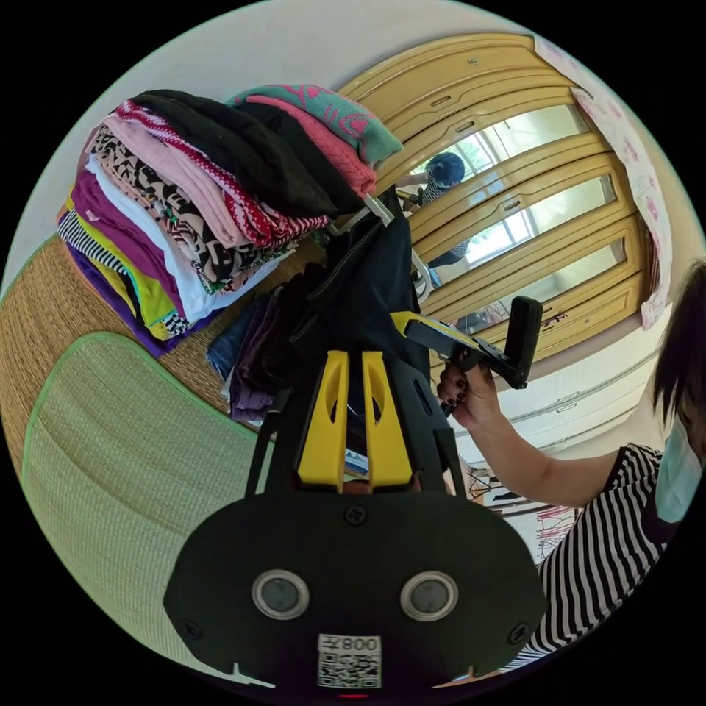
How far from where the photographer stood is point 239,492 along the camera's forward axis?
30.9 centimetres

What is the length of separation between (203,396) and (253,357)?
0.471ft

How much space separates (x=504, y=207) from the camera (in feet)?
1.982

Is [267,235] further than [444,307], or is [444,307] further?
[444,307]

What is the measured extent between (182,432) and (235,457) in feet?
0.370

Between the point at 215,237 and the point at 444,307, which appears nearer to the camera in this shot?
the point at 215,237

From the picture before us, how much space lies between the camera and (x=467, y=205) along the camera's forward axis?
0.667 m

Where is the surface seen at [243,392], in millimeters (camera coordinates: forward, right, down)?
(273, -167, 48)

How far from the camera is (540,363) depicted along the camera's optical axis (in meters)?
1.086

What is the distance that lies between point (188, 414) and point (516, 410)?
2.053 m

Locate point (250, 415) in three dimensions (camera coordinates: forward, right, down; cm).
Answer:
(28.8, -16.5, 8.6)

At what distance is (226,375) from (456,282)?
1058mm

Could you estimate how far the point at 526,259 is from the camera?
0.716 meters

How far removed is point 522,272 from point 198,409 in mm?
1282

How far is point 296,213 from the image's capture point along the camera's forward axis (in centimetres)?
24.5

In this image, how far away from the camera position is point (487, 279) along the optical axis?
2.849ft

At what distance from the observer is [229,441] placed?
1.101ft

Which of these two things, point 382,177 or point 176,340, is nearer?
point 176,340

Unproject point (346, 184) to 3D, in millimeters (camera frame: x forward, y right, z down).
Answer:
(451, -30, -482)

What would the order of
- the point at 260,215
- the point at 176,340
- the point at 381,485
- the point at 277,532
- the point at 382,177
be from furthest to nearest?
the point at 382,177, the point at 176,340, the point at 260,215, the point at 381,485, the point at 277,532

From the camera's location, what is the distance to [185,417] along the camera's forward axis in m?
0.288

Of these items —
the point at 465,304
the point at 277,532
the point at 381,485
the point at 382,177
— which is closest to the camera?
the point at 277,532

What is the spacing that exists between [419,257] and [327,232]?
1.521ft
